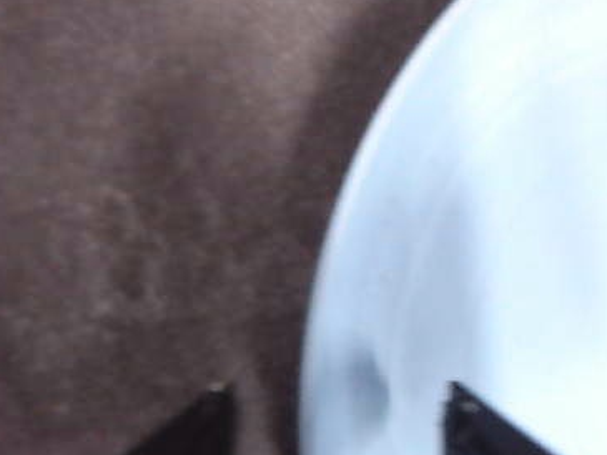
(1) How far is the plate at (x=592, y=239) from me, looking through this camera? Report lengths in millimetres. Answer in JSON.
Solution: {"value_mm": 157}
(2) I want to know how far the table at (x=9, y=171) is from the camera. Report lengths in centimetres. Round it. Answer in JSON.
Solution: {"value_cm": 13}
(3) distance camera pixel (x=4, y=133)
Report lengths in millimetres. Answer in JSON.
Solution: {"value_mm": 131}
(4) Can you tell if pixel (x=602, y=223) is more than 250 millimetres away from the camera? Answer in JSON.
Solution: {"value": false}
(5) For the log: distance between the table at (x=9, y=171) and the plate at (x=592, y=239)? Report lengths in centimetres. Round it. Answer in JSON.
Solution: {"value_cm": 11}
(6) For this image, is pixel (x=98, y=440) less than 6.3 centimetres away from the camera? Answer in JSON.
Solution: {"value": false}
